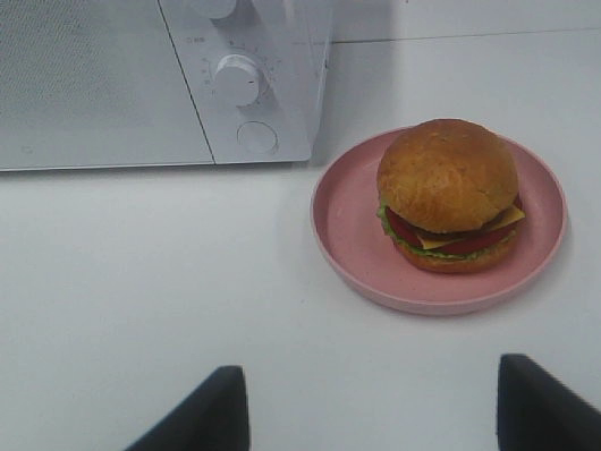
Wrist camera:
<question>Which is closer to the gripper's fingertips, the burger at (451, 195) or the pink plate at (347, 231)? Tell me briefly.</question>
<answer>Should be the burger.</answer>
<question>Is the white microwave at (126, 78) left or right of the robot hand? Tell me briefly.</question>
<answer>The answer is left.</answer>
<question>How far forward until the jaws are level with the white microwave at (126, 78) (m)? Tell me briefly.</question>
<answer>About 0.388 metres, forward only.</answer>
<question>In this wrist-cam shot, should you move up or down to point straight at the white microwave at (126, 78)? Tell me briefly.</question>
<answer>Shift up, then it points at the white microwave at (126, 78).</answer>
